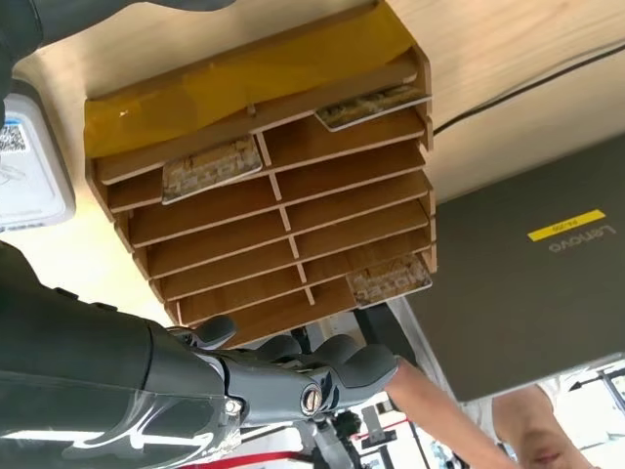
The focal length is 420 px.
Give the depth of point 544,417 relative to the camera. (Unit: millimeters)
approximately 850 mm
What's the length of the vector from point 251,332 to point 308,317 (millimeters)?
approximately 48 mm
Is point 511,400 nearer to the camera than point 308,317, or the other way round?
point 308,317
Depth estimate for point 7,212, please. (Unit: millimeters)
approximately 287 mm
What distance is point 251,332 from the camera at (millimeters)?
approximately 339 mm
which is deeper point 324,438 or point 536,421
point 324,438
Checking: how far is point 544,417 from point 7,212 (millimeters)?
approximately 955 mm
